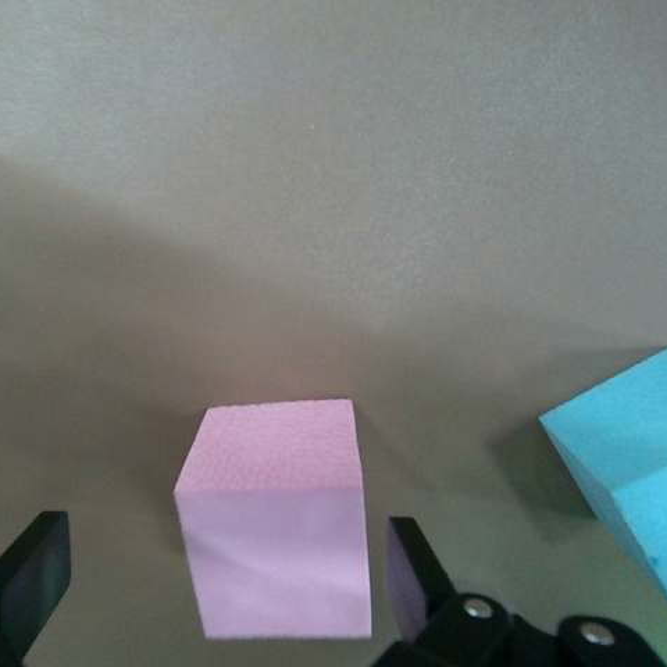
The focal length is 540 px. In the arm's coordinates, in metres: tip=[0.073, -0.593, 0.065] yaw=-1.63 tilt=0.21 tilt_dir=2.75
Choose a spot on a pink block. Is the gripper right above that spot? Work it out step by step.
Pink block: at (268, 489)
Where the gripper would land: (231, 529)
Offset right in the picture ≈ 0.012 m
Offset up in the picture ≈ 0.015 m
Picture right, in the arm's axes = (cos(yaw), sin(yaw)) = (cos(-1.63), sin(-1.63)) = (-0.059, -0.998)
Picture up, in the arm's axes = (-sin(yaw), cos(yaw)) = (0.998, -0.059)
Move = offset right × picture right + offset up × picture up = 0.012 × (-0.059, -0.998) + 0.015 × (0.998, -0.059) = (0.014, -0.013) m
Target = tip + move = (0.073, -0.593) + (0.014, -0.013) = (0.087, -0.606) m
Length of the move = √(0.014² + (-0.013)²) = 0.019 m
Lined up (within 0.02 m)? 0.019 < 0.02, so yes
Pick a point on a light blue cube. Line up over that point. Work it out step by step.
Light blue cube: at (627, 438)
Where the gripper would land: (231, 529)
Offset right in the picture ≈ 0.136 m
Offset up in the picture ≈ 0.016 m
Picture right, in the arm's axes = (cos(yaw), sin(yaw)) = (cos(-1.63), sin(-1.63)) = (-0.059, -0.998)
Picture up, in the arm's axes = (-sin(yaw), cos(yaw)) = (0.998, -0.059)
Move = offset right × picture right + offset up × picture up = 0.136 × (-0.059, -0.998) + 0.016 × (0.998, -0.059) = (0.008, -0.137) m
Target = tip + move = (0.073, -0.593) + (0.008, -0.137) = (0.081, -0.730) m
Length of the move = √(0.008² + (-0.137)²) = 0.137 m
Lined up already (within 0.02 m)? 0.137 ≥ 0.02, so no
